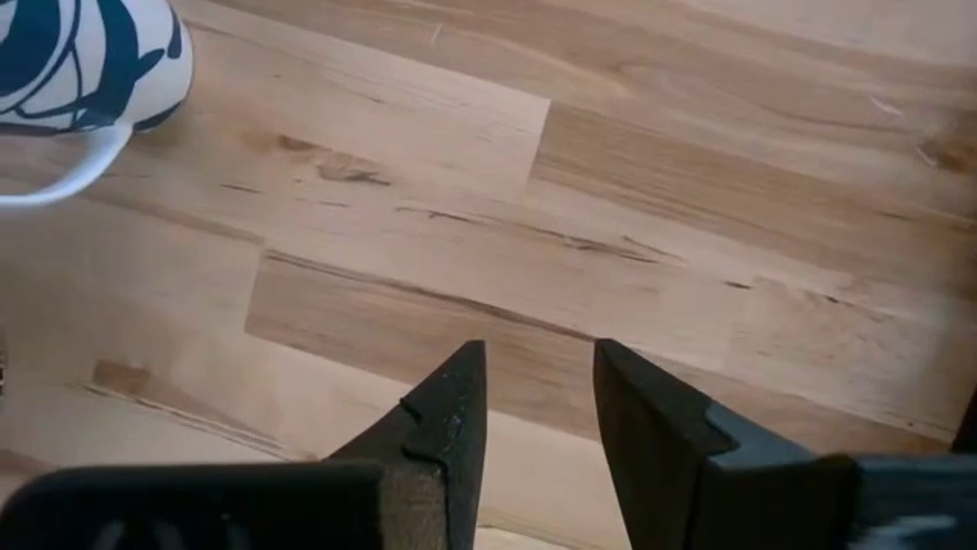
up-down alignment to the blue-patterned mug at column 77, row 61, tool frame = up: 6 cm
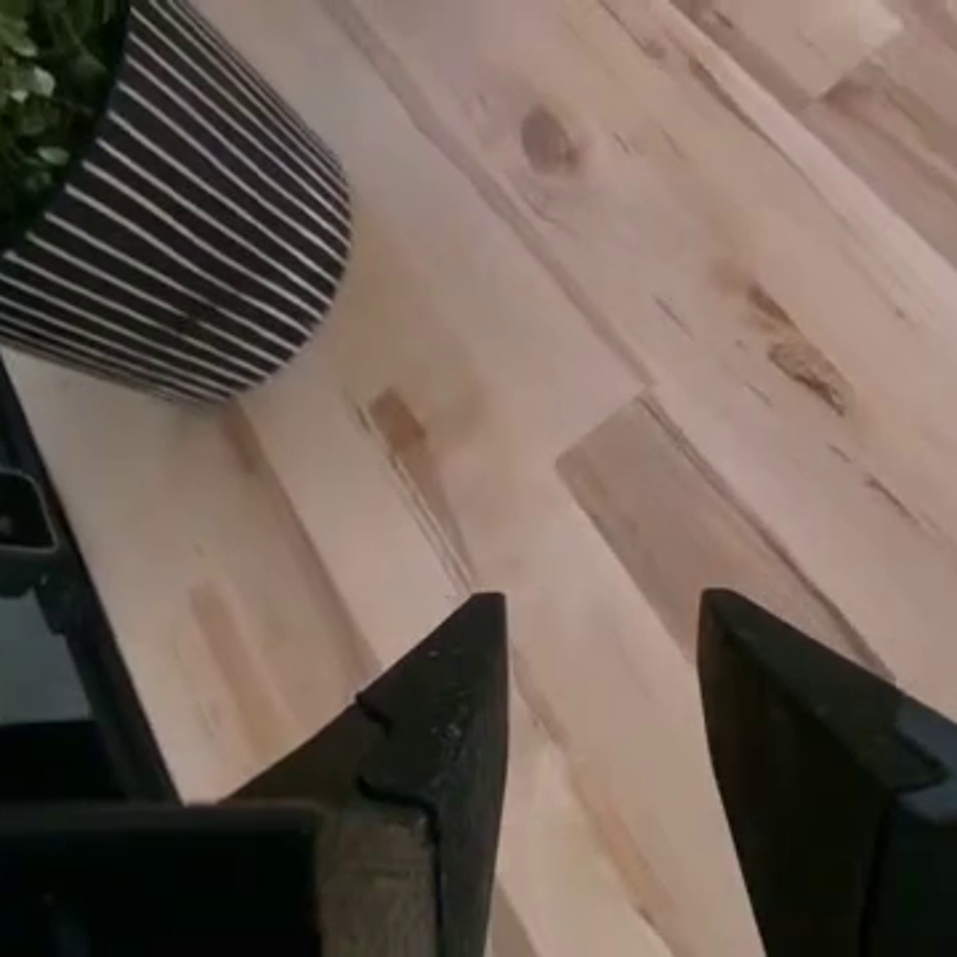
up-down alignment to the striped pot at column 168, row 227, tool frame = up: 4 cm
